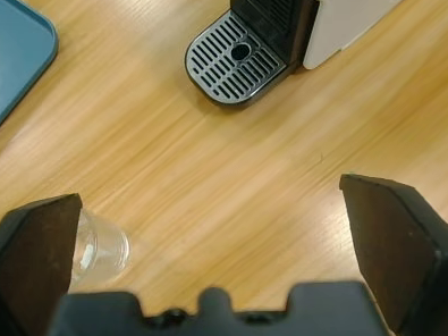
Q: I'm about to grab the grate at x=231, y=65. How wide is it?
Options: 24 cm | 14 cm | 8 cm
A: 8 cm
